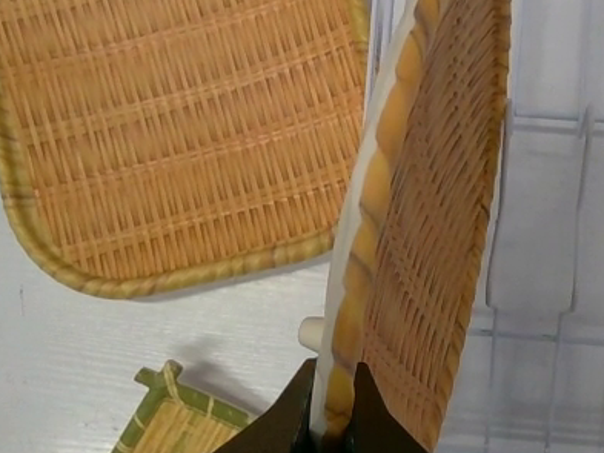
With pixel x increasing to the right, is the image centre's x minus the orange round plate located at <426, 188>'s x-coordinate negative or positive?
negative
Which way should the orange round plate located at <426, 188> slide to reach the nearer side edge of the photo, right or left?
right
